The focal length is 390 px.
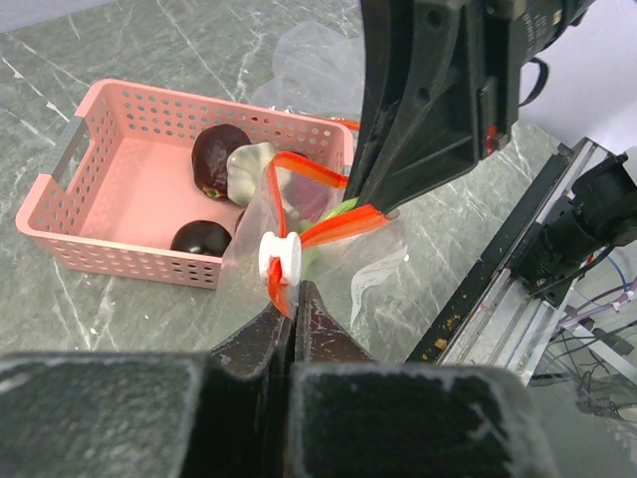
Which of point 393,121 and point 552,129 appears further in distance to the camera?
point 552,129

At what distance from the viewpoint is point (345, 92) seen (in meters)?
0.637

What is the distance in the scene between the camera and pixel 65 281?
390 millimetres

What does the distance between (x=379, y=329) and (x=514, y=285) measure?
20.4 centimetres

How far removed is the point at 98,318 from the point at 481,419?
0.417 m

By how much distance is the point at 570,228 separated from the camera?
0.494 meters

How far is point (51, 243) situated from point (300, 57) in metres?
0.496

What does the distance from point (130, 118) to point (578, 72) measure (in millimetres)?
713

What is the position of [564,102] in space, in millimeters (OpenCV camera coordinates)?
(449, -253, 699)

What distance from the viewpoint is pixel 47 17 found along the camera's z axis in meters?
0.581

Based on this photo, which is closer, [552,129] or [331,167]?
[331,167]

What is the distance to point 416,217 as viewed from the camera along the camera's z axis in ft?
1.730

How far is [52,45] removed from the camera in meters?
0.556

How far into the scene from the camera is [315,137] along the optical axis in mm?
479

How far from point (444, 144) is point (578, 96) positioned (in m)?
0.642

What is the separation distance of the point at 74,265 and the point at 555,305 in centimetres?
55.9

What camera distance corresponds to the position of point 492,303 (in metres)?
0.484

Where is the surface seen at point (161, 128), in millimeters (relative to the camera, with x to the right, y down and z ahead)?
(-193, -140, 481)

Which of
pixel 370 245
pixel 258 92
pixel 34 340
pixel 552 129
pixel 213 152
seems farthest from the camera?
pixel 552 129

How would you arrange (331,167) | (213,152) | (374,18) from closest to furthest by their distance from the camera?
(374,18) < (213,152) < (331,167)

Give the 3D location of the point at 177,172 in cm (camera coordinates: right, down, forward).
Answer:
(-17.4, -8.6, 48.2)

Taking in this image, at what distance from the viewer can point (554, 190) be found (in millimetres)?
622

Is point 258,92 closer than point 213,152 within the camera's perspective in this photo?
No
